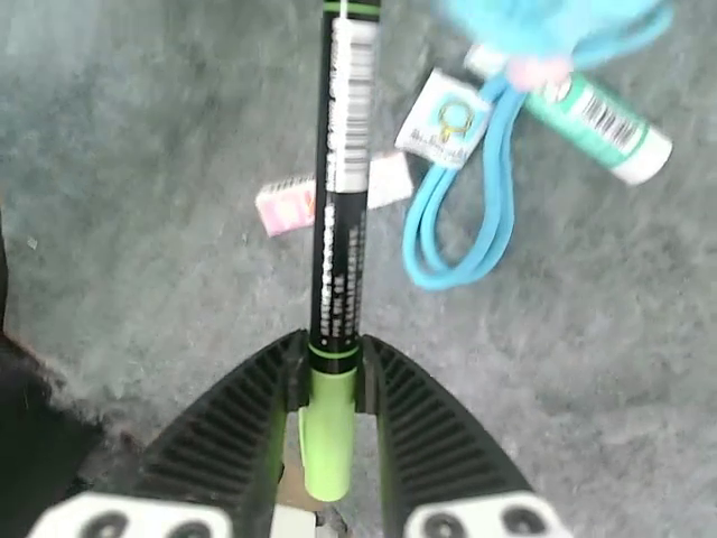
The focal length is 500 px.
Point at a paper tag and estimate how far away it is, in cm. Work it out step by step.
Pixel: (444, 128)
Endpoints: (428, 159), (466, 84)
Span in pixels = √((466 − 428)² + (159 − 84)²) = 84 px
True span ≈ 3.0 cm
Distance = focal length × true span ÷ span in pixels = 500 × 3.0 ÷ 84 = 17.9 cm
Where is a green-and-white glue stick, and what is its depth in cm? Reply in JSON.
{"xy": [586, 112], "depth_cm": 18.6}
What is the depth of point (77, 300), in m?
0.228
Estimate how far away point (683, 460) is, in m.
0.269
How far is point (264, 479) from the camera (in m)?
0.087
